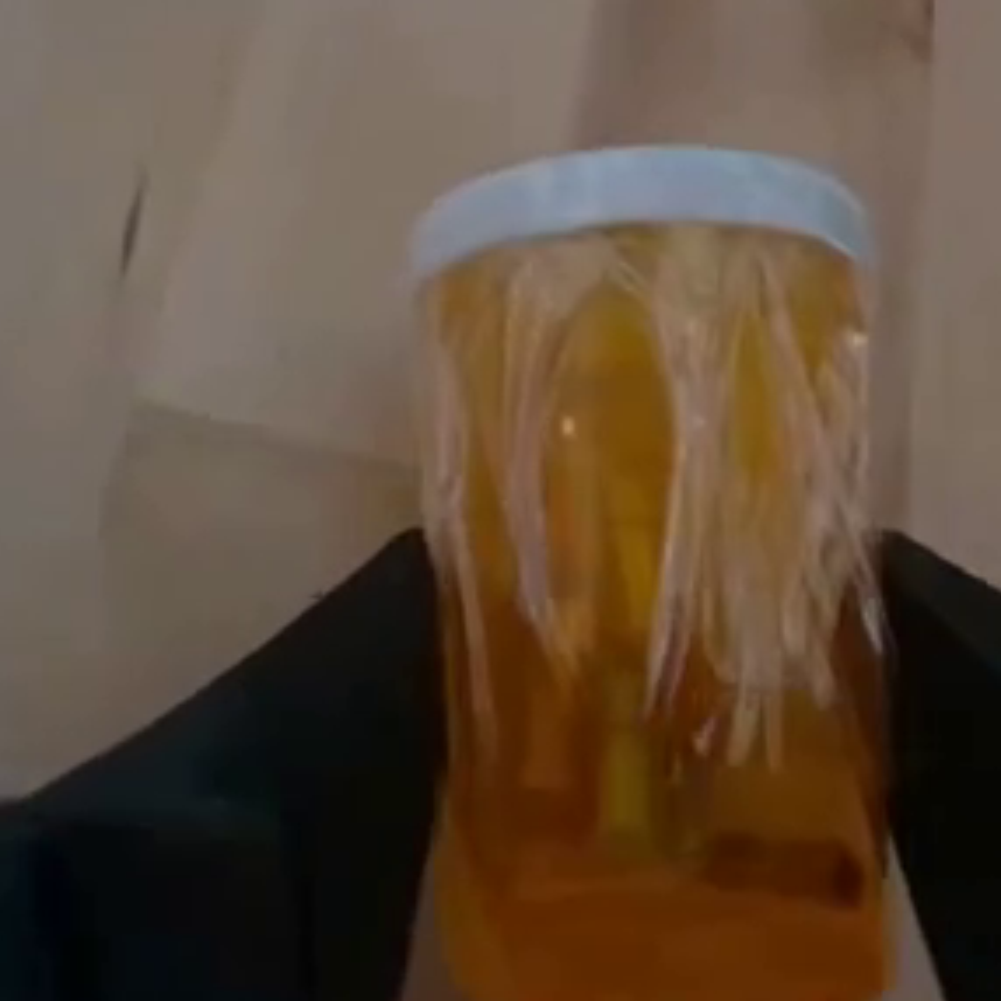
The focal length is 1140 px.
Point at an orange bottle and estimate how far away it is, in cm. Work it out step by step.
Pixel: (649, 565)
Edge pixels: (444, 593), (874, 577)
Span in pixels = √((874 - 444)² + (593 - 577)²) = 430 px
Physical span ≈ 3.6 cm
Distance from the camera = focal length × physical span / span in pixels = 1140 × 3.6 / 430 = 9.5 cm
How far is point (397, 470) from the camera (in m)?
0.129
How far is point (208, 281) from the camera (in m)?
0.129
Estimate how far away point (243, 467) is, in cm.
12.4
